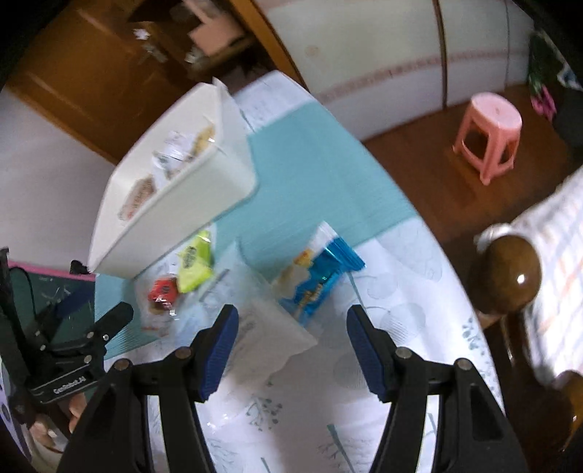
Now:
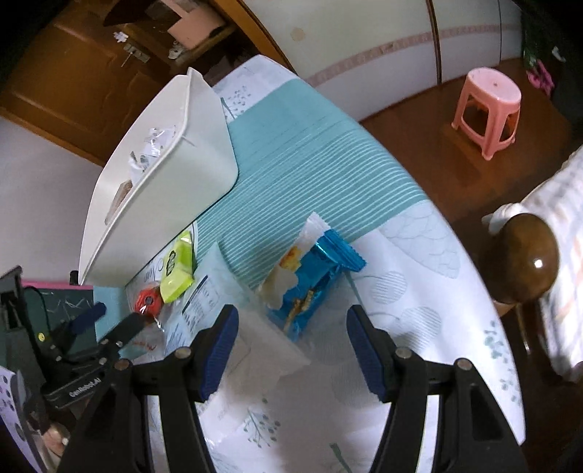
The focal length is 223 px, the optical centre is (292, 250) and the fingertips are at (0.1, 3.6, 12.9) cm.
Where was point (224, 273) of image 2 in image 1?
[243, 268]
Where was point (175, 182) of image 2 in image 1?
[202, 186]
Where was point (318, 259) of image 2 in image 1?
[327, 260]
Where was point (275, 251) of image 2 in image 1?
[290, 250]
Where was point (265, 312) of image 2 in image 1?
[279, 300]
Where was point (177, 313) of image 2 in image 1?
[193, 302]
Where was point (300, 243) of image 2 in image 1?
[312, 246]
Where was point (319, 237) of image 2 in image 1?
[327, 242]
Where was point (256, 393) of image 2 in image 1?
[262, 377]
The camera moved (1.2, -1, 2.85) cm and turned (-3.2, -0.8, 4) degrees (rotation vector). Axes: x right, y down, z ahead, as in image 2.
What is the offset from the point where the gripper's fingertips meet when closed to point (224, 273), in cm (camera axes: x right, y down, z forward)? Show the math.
Same point in image 1: (243, 268)
Lens distortion: too large to triangulate
Estimated depth ≈ 16.5 cm
Right of the camera ≈ -5.2 cm
Down from the camera ≈ 1.8 cm
Offset = (right, down, depth) − fingertips = (-5.2, 1.8, 16.5) − (0.1, 3.6, 12.9) = (-5.3, -1.8, 3.6) cm
Between the fingers? no
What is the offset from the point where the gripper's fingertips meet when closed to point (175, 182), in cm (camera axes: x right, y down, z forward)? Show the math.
Same point in image 1: (202, 186)
Lens distortion: too large to triangulate
Estimated depth ≈ 16.7 cm
Right of the camera ≈ -10.0 cm
Down from the camera ≈ -5.9 cm
Offset = (right, down, depth) − fingertips = (-10.0, -5.9, 16.7) − (0.1, 3.6, 12.9) = (-10.1, -9.5, 3.8) cm
Between the fingers? no
